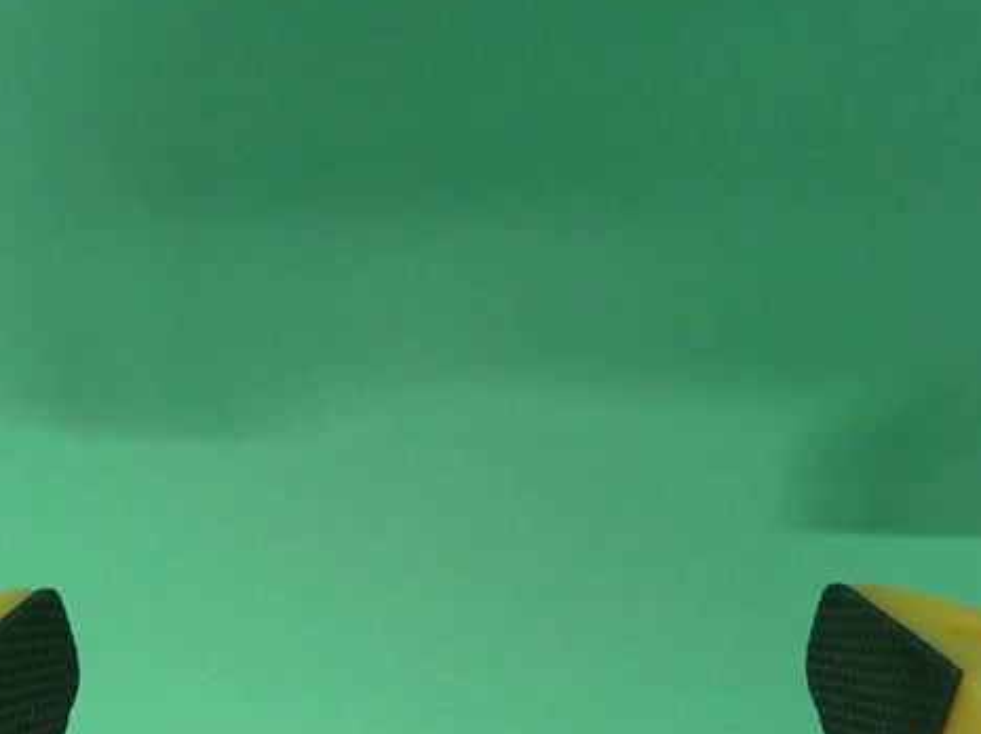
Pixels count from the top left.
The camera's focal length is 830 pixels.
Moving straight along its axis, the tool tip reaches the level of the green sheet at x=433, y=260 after 21 mm.
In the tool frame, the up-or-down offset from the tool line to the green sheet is 36 mm up.
